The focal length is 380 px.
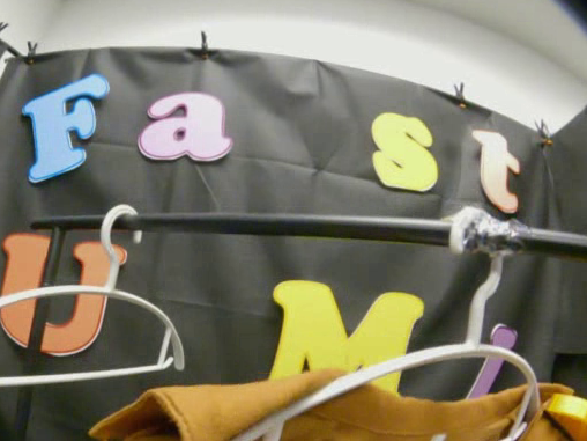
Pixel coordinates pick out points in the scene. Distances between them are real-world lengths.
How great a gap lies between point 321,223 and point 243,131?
68.9 cm

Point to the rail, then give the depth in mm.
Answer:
(313, 227), 255 mm

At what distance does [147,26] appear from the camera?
4.777 ft

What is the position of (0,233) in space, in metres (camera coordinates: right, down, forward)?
(-0.698, 0.012, 0.690)

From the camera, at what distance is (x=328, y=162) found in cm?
88.9

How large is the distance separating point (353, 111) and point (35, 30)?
161.2cm

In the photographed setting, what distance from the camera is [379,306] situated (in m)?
0.76

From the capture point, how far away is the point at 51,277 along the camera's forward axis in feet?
1.16

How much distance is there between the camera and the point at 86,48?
3.121 feet

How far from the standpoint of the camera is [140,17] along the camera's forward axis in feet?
4.86

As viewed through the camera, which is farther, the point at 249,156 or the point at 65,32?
the point at 65,32

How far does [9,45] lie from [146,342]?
43.05 inches

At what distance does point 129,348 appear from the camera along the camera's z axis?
2.226 feet

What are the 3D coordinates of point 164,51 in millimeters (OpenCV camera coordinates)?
(-310, -575, 949)

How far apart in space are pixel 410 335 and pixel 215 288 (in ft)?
1.48

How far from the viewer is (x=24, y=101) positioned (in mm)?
813

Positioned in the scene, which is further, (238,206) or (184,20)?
(184,20)

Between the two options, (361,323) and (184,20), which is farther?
(184,20)
